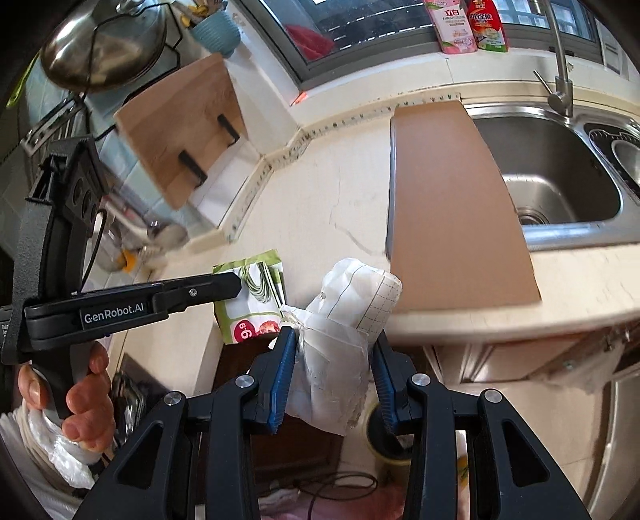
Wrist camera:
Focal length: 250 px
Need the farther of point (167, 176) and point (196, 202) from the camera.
It would be point (196, 202).
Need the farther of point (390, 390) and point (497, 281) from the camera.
It would be point (497, 281).
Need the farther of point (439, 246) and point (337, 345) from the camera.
It would be point (439, 246).
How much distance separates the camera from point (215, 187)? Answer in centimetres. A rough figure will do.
About 50 centimeters from the camera.
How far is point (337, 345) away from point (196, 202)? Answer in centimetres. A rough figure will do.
The distance is about 48 centimeters.
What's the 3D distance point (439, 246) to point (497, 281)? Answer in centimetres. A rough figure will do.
About 7 centimeters.
